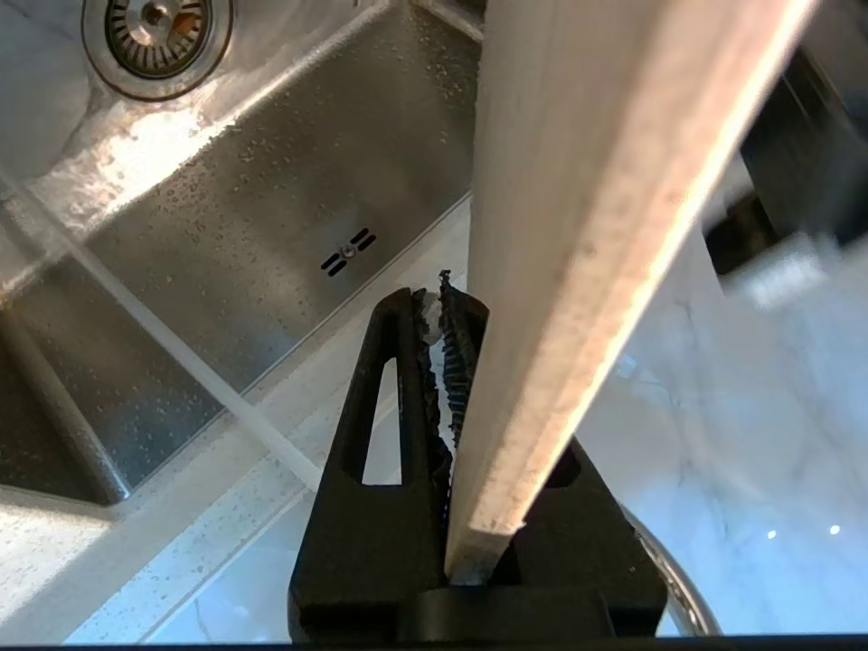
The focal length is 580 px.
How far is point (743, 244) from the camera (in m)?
0.234
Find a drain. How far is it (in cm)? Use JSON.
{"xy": [155, 39], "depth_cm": 42.0}
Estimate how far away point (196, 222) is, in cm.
48.6
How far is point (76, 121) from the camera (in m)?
0.419
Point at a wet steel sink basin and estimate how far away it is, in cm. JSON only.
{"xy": [244, 191], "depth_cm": 49.4}
